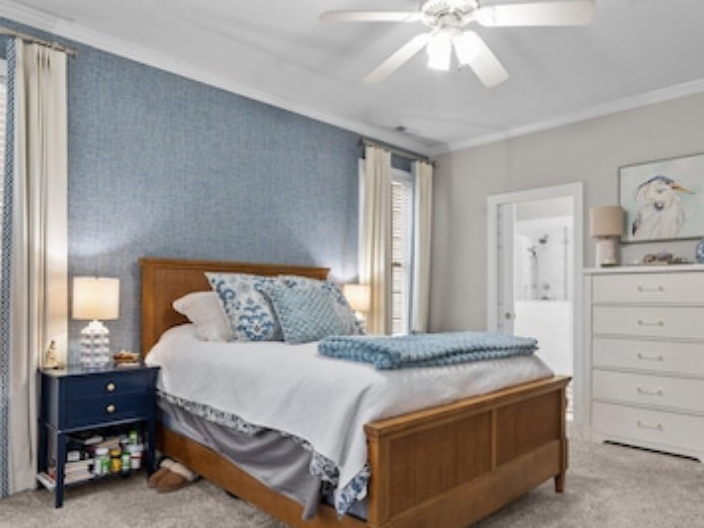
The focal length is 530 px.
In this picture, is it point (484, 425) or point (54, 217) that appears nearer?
point (484, 425)

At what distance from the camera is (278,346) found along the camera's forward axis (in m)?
2.87

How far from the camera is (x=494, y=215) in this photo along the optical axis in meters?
5.19

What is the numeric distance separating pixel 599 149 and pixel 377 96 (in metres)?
1.92

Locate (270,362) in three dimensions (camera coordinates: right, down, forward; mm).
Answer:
(-383, 468, 2447)

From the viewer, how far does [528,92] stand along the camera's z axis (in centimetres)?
417

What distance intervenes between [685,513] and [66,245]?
3680 millimetres

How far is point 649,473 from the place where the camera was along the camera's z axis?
3215 mm

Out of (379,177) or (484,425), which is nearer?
(484,425)

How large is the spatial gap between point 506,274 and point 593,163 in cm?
127

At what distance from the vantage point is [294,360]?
238 centimetres

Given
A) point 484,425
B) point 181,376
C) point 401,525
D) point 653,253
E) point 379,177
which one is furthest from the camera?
point 379,177

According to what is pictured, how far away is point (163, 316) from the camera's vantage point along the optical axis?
11.6 feet

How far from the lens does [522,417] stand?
260cm

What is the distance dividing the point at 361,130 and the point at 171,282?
2.37 metres

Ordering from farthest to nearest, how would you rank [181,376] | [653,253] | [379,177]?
[379,177], [653,253], [181,376]

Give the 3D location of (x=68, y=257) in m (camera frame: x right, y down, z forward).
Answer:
(-1.71, -0.03, 3.17)

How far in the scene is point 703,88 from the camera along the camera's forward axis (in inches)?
155

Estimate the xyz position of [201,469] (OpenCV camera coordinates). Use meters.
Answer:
(-0.83, 1.14, 2.83)

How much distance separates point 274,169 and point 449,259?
2.20m

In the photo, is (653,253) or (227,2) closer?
(227,2)

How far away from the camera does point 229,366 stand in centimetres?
264

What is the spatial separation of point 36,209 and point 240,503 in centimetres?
198
